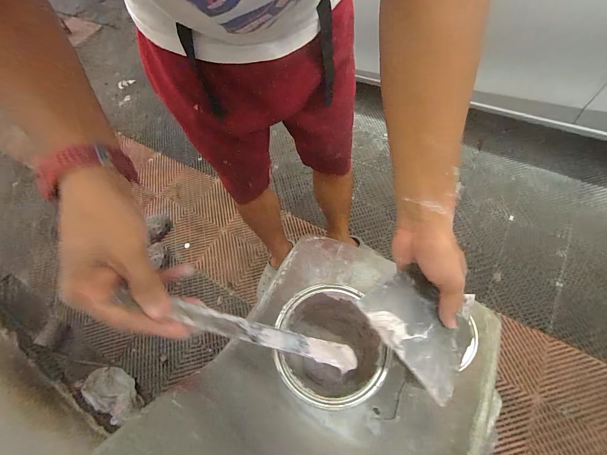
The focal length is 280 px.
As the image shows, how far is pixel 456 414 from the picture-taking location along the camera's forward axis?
48.1 cm

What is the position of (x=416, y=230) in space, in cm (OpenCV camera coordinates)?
(13.3, 0.4, 33.4)

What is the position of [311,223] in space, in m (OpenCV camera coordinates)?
(0.033, -0.018, 1.224)

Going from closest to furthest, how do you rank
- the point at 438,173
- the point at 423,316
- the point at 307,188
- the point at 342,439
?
the point at 438,173 → the point at 423,316 → the point at 342,439 → the point at 307,188

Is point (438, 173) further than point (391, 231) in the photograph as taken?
No

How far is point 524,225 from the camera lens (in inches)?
44.27

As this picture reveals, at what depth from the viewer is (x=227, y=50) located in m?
0.45

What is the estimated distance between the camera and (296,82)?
1.752 ft

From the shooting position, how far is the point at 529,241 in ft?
3.63

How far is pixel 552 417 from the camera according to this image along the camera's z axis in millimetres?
825

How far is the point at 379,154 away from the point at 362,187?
22.5 centimetres

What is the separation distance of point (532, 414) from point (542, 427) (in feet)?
0.12

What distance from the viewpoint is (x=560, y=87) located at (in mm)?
989

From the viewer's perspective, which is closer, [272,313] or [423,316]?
[423,316]

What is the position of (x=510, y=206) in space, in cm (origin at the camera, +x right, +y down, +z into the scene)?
(85.1, -8.7, 116.7)

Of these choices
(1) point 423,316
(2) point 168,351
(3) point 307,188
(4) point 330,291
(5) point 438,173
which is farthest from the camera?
(3) point 307,188

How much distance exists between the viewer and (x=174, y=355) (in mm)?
973

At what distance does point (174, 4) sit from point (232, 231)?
37.31 inches

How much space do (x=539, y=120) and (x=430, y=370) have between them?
1.20 metres

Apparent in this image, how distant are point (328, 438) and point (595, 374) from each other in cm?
91.8

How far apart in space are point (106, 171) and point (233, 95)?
333 millimetres

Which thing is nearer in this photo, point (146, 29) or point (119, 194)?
point (119, 194)

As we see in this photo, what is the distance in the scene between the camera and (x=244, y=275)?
112.6 centimetres
